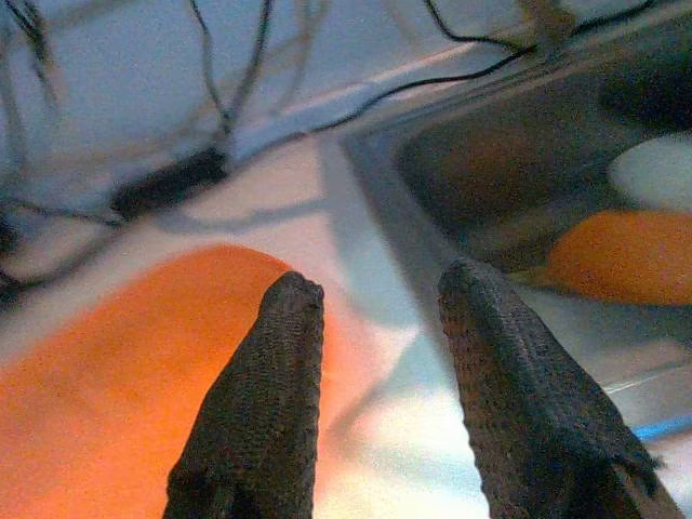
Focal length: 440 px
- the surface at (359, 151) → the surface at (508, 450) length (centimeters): 40.1
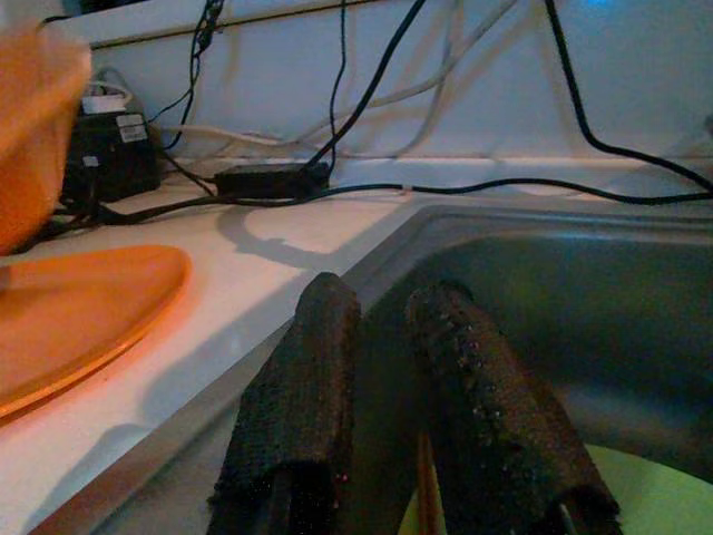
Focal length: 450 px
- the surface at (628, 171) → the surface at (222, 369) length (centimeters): 38.1
